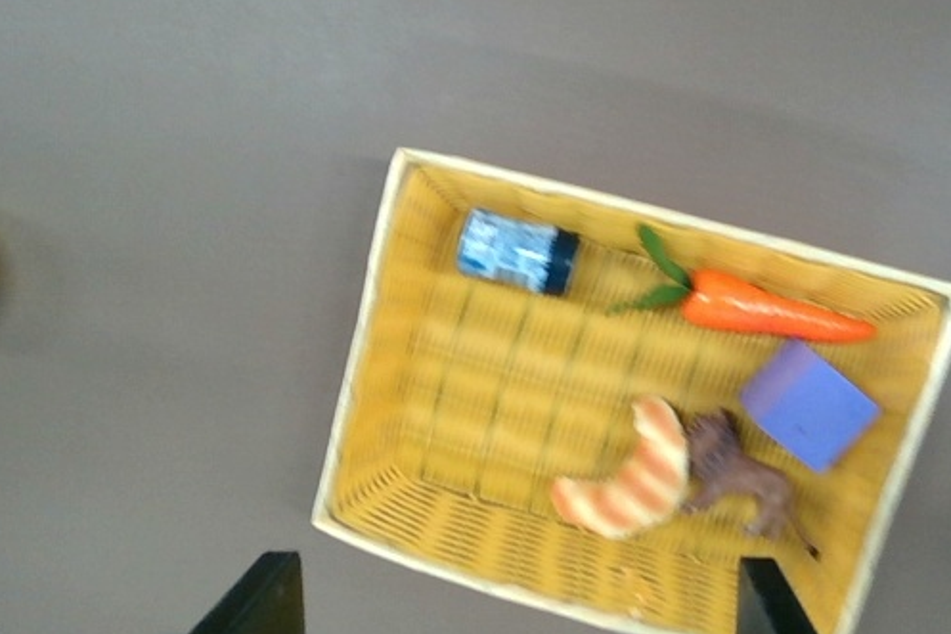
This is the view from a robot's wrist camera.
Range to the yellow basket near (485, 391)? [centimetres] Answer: 56.8 cm
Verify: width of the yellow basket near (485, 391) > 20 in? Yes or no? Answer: no
